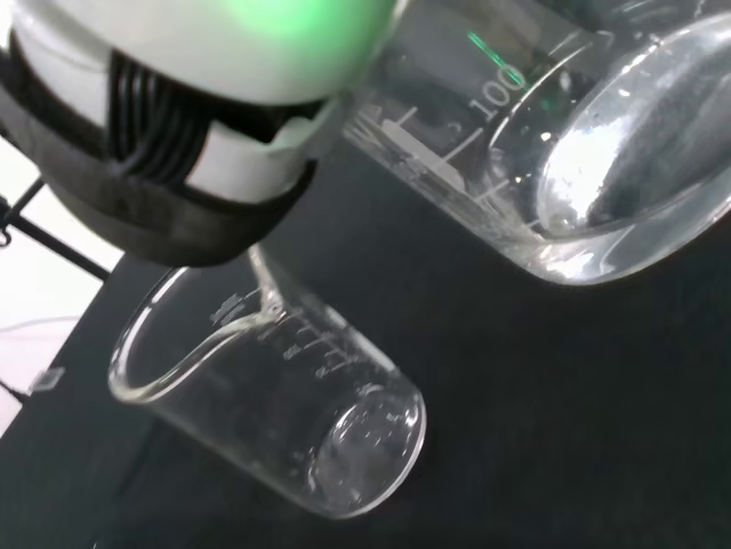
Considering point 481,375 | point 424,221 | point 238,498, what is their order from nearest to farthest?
point 481,375 < point 238,498 < point 424,221

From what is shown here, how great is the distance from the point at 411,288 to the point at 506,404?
0.306 ft

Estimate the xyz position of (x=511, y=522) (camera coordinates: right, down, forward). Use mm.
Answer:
(44, 76, 217)

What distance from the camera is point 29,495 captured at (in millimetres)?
443

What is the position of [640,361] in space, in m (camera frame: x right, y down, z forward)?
(0.087, 0.028, 0.226)

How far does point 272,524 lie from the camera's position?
0.28m

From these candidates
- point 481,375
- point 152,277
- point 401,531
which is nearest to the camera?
point 401,531

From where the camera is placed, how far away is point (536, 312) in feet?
0.88

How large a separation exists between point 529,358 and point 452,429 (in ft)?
0.12

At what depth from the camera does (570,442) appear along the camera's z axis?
0.22 metres

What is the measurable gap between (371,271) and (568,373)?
0.465 ft

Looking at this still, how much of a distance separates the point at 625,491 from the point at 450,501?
60mm

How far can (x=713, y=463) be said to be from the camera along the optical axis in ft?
0.62

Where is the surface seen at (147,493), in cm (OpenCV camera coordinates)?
(-11.2, 11.1, 35.8)

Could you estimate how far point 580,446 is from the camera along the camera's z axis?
8.63 inches

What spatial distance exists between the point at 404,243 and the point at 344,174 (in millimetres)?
115

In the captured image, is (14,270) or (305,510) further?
(14,270)

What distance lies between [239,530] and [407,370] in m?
0.10

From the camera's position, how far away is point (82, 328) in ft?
1.91

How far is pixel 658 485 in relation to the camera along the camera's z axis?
19.6 centimetres

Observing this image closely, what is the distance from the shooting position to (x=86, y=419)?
1.518ft

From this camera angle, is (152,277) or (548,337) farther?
(152,277)

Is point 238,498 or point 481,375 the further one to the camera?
point 238,498
